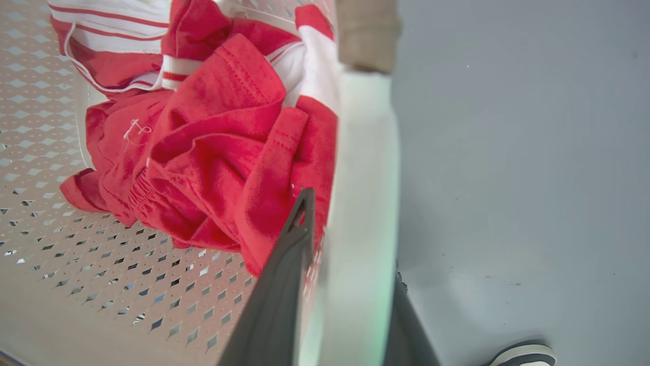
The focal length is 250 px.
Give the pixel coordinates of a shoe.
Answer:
[517, 353]

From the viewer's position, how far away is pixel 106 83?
0.673 feet

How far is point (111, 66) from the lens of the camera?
205 millimetres

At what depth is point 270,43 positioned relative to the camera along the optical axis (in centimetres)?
17.9

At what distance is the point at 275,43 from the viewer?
0.585 feet

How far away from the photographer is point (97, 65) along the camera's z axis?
0.207 m

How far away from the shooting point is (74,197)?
23.1 centimetres
